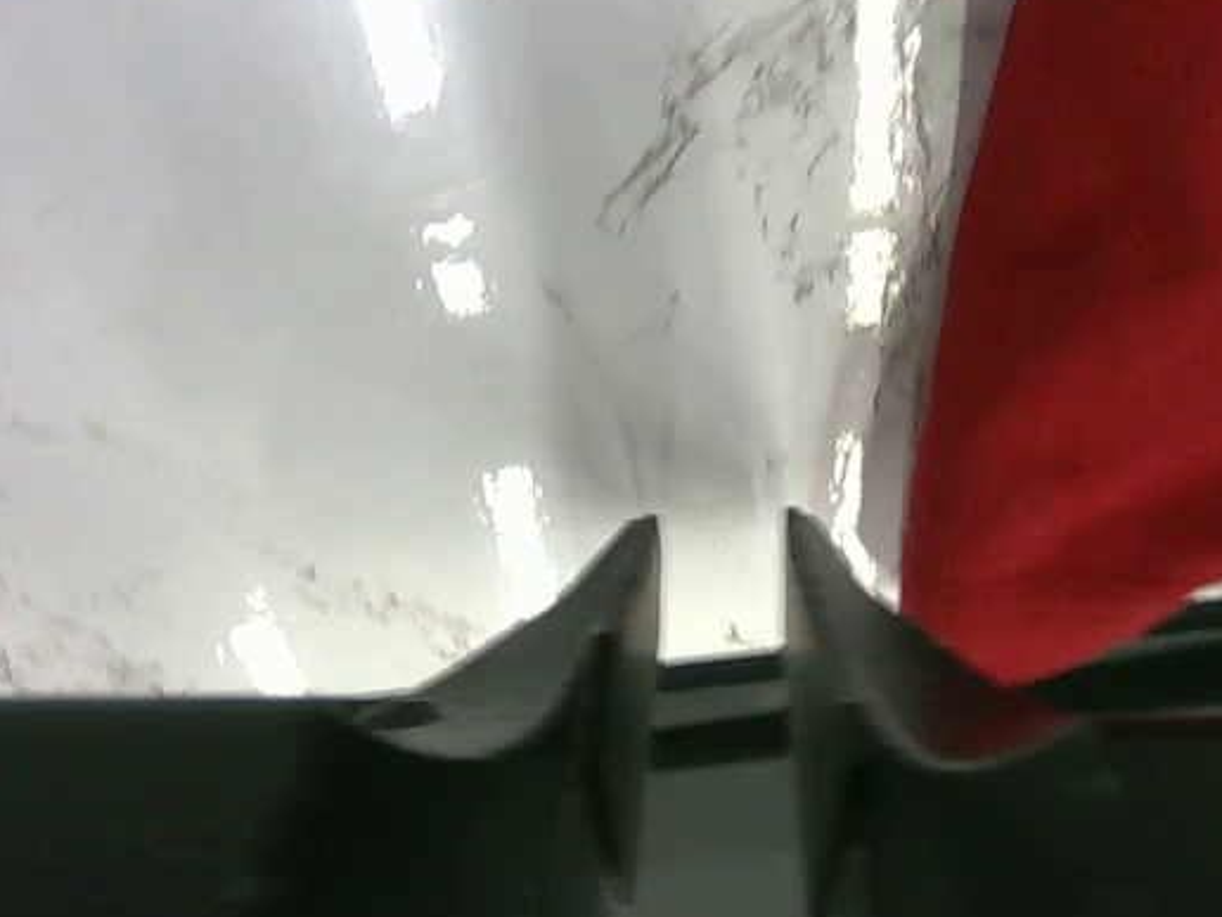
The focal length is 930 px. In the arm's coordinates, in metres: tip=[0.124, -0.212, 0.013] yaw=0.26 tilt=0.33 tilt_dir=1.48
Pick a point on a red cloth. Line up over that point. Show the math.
Red cloth: at (1204, 361)
Going straight down, the gripper lands at: (709, 504)
Offset right in the image: about 0.067 m
Offset up in the image: about 0.034 m
Image right, in the arm's axes = (cos(yaw), sin(yaw)) = (cos(0.26), sin(0.26)) = (0.966, 0.257)
Image up, in the arm's axes = (-sin(yaw), cos(yaw)) = (-0.257, 0.966)
Move = offset right * image right + offset up * image up = 0.067 * (0.966, 0.257) + 0.034 * (-0.257, 0.966) = (0.056, 0.050) m
Goal = tip + move = (0.124, -0.212) + (0.056, 0.050) = (0.180, -0.162) m
Length of the move = sqrt(0.056^2 + 0.050^2) = 0.075 m
Lined up already (within 0.02 m)? 0.075 >= 0.02, so no
